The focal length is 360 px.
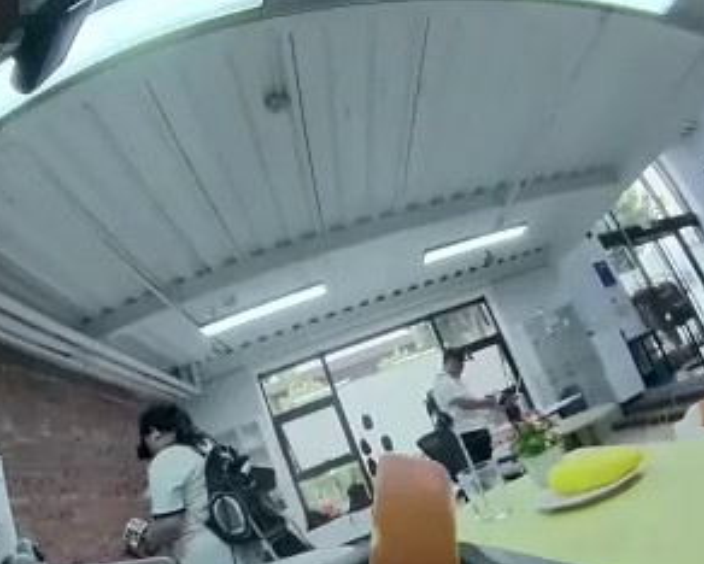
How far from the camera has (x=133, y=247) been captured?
2.643 metres

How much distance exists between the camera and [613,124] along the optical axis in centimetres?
293.5

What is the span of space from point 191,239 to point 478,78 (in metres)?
2.339

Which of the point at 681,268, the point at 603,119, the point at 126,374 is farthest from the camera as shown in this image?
the point at 681,268

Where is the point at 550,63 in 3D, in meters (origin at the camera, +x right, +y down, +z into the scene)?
(1.308, -1.607, 2.249)

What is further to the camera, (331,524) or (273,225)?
(331,524)

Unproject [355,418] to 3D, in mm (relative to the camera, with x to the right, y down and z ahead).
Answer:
(16, 1709, 4395)

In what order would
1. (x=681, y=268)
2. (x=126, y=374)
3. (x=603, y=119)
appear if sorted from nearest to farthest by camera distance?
(x=603, y=119), (x=126, y=374), (x=681, y=268)

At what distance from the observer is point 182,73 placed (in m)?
1.763

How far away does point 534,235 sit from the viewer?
14.955 feet

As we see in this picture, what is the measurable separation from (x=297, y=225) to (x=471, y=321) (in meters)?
2.784

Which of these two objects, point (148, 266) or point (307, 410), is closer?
point (148, 266)

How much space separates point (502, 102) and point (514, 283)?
9.598 ft

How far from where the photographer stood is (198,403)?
4.483 m

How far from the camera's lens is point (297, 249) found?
328.1 centimetres

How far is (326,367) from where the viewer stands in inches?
183.46

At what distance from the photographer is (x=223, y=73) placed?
1.845 m

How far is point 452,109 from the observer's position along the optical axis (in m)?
2.491

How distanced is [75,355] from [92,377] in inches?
21.90

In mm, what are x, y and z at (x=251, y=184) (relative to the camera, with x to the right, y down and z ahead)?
(-694, -684, 2587)

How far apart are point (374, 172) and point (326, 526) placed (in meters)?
4.006

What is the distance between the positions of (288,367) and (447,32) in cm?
398.3
